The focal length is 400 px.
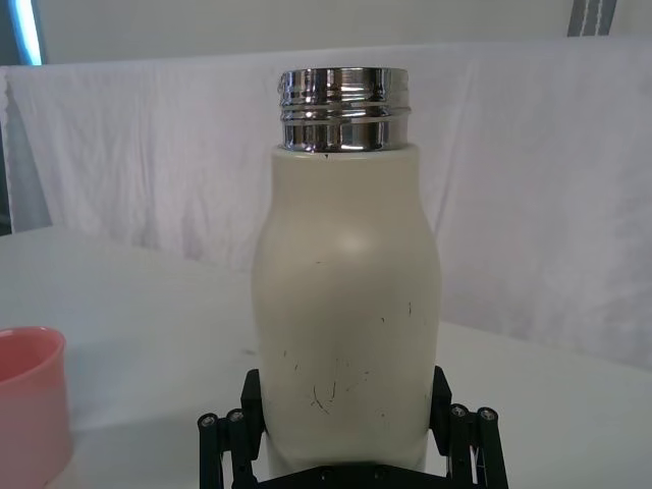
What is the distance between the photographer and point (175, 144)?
0.675m

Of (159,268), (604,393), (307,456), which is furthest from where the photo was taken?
(159,268)

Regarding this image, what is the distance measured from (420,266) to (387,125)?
0.141 ft

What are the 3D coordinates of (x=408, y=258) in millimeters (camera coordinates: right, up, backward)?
(24, -2, -120)

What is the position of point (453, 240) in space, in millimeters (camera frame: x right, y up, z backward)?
(155, 12, -497)

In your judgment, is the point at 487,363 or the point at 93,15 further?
the point at 93,15

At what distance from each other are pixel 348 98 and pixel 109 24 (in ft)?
3.886

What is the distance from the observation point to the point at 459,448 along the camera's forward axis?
0.456ft

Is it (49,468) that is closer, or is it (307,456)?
(307,456)

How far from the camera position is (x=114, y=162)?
0.756 metres

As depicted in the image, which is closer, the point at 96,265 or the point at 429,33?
the point at 96,265

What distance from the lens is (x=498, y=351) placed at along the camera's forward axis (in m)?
0.403

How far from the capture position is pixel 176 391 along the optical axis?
0.332 m

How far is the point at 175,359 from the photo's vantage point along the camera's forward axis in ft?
1.240

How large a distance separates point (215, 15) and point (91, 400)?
2.736 feet

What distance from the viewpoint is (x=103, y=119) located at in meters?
0.742

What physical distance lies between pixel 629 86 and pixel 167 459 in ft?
1.683

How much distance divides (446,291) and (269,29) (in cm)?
64.7

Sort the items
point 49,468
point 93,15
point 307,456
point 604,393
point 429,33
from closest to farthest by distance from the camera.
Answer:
point 307,456, point 49,468, point 604,393, point 429,33, point 93,15

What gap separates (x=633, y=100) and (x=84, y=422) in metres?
0.559

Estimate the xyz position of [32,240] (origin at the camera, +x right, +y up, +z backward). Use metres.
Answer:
(-0.536, 0.018, -0.717)

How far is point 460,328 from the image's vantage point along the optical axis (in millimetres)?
449

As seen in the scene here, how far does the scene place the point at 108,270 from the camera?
23.19 inches
